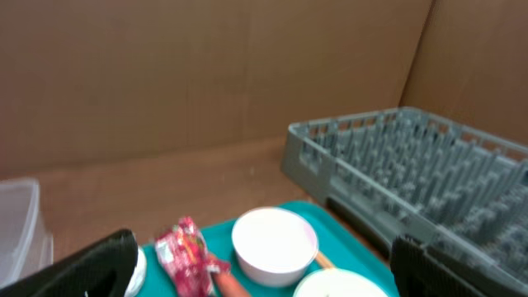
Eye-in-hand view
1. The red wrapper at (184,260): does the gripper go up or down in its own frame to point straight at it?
Shift down.
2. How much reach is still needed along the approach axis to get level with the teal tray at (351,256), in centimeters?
The teal tray at (351,256): 23.0 centimeters.
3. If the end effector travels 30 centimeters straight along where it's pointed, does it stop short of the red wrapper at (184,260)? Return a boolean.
false
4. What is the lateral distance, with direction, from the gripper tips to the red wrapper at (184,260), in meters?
Something like 0.107 meters to the left.
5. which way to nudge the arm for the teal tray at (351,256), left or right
Right, I think.
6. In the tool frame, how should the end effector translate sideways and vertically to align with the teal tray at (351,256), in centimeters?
You'd move 13.5 centimeters to the right and 26.3 centimeters down.
